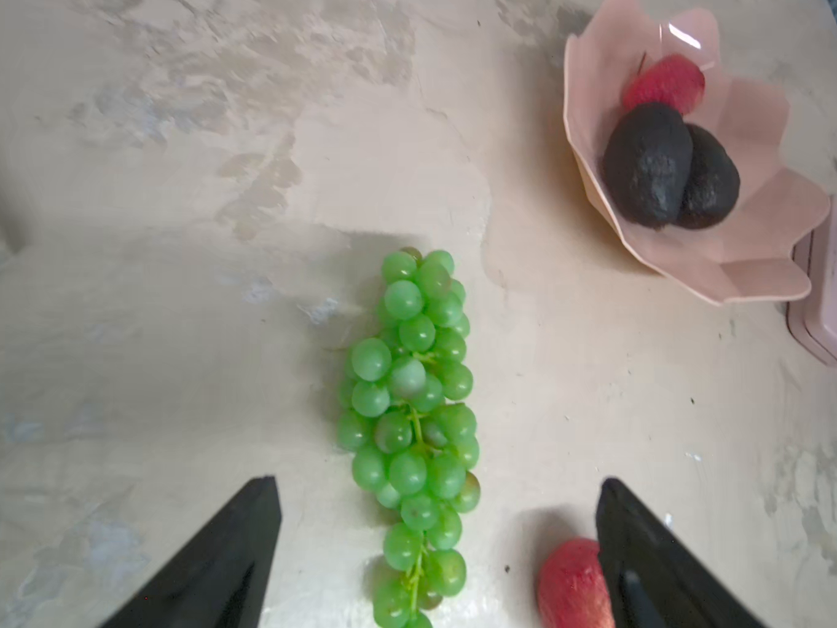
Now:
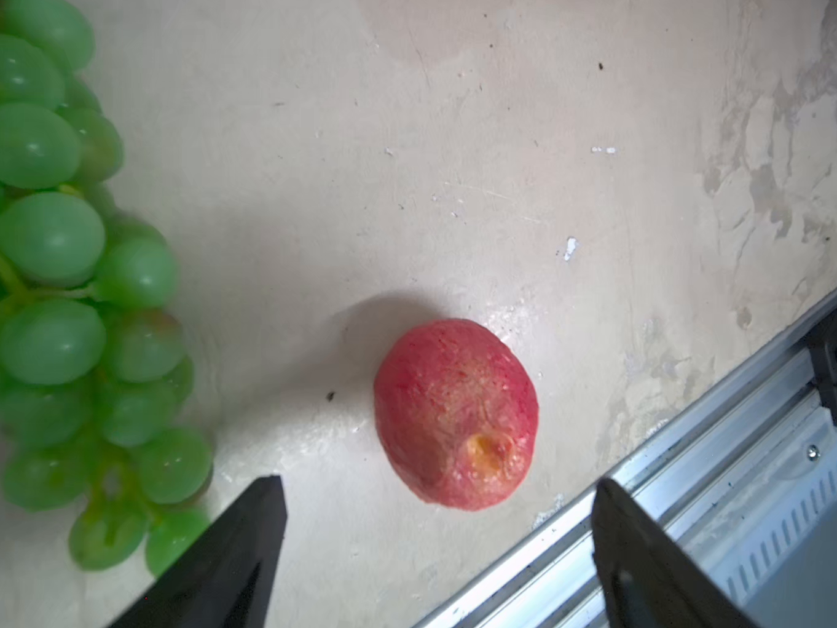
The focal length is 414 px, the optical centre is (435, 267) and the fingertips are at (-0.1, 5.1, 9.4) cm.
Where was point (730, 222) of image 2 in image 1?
[787, 545]
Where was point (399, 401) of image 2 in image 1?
[558, 596]
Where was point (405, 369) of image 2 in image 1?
[565, 576]
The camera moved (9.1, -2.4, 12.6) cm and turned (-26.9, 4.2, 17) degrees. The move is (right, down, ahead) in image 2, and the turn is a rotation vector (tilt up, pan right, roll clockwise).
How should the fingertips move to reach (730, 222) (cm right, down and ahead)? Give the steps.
Same point in image 1: (787, 545)
Lens distortion: small
Corrected for the turn = (787, 545) rotated by (26.9, -4.2, -17) degrees = (729, 226)
Shift in y = 226 - 222 = 4 px, too small to triangulate
Estimated depth ≈ 23.9 cm
Right of the camera ≈ 17.2 cm
Down from the camera ≈ -2.4 cm
From the fingertips = (right, down, depth) - fingertips = (17.2, -2.4, 23.9) - (-0.1, 5.1, 9.4) = (17.3, -7.5, 14.5) cm
Between the fingers? no
